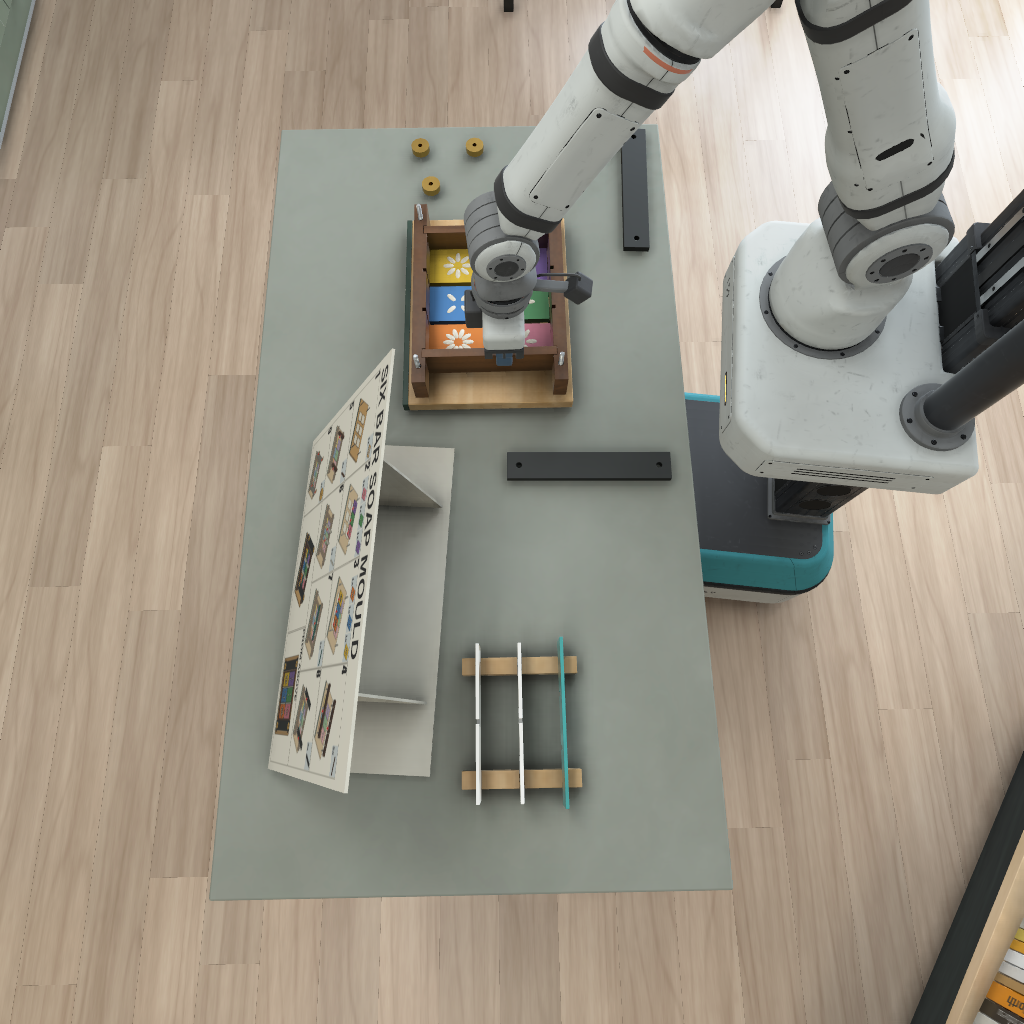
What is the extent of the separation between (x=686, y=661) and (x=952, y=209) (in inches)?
75.27

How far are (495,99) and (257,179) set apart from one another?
29.95 inches

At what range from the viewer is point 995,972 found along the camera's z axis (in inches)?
45.16

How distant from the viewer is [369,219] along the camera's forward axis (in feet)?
3.559

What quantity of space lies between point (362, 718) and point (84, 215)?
1.947 meters

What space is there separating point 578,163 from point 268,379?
57.5cm

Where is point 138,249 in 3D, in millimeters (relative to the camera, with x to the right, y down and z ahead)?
(-1064, -748, 2036)

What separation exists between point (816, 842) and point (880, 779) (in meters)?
0.208

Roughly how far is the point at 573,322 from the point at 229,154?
1.646 metres

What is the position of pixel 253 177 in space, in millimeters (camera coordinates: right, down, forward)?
(-763, -987, 2109)

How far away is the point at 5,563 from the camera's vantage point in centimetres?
176.8

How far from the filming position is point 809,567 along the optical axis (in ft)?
4.914

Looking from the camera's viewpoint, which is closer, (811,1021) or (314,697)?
(314,697)

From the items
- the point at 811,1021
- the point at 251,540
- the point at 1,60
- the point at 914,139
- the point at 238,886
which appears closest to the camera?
the point at 914,139

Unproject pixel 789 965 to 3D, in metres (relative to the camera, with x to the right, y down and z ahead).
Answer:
(0.587, 0.959, 1.511)

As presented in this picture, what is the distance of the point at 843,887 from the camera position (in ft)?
5.101

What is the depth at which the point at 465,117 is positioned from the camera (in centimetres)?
217.3

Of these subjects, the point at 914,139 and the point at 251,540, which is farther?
the point at 251,540

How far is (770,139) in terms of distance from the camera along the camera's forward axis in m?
2.148

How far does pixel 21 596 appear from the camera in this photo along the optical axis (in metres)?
1.744

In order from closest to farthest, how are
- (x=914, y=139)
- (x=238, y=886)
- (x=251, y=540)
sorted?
1. (x=914, y=139)
2. (x=238, y=886)
3. (x=251, y=540)

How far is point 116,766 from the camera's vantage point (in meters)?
1.629

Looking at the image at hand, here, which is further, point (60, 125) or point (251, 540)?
point (60, 125)
